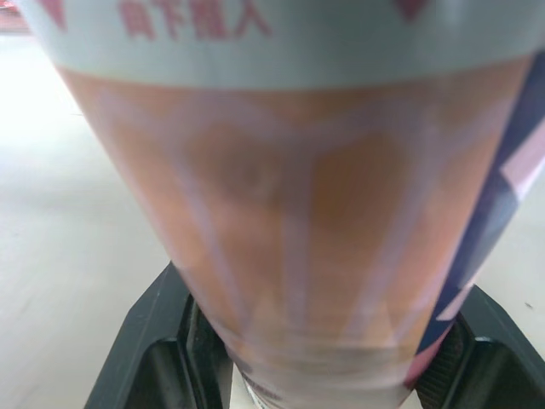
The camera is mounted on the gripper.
Prompt: I'm trying to figure out if the spot at 457,359 or the spot at 298,128 is closer to the camera. Which?
Response: The spot at 298,128.

Prompt: depth from camera for the spot at 182,213
(in meters)
Response: About 0.052 m.

Prompt: The spot at 284,372 — depth, in meters?
Response: About 0.062 m.

Prompt: How far is the spot at 195,161 from me, looking through this camera, in meters?
Response: About 0.045 m.

Prompt: How far is the spot at 341,183 from where the picture was taken, in meters?
Response: About 0.043 m.

Prompt: The spot at 462,391 is how far from the camera, in meters?
Response: About 0.062 m.

Prompt: What is the true 3D distance from the spot at 341,183 to the spot at 195,161, in meters?
Response: About 0.020 m.

